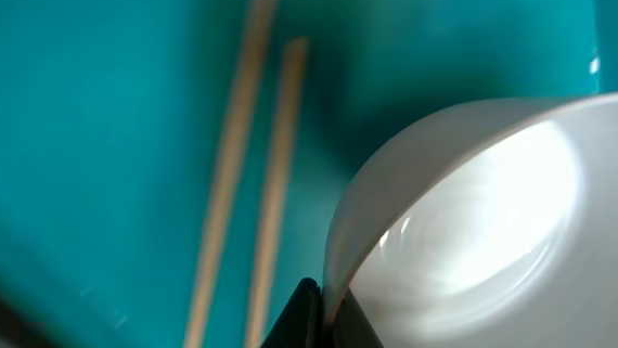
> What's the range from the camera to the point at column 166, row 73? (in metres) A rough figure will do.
Approximately 0.14 m.
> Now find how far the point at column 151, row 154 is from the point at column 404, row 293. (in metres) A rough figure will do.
Best guess: 0.12 m.
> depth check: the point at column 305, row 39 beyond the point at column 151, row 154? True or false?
False
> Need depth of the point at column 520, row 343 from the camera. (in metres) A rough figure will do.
Depth: 0.12 m.
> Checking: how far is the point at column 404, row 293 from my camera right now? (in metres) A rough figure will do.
The camera is 0.12 m from the point at column 404, row 293.
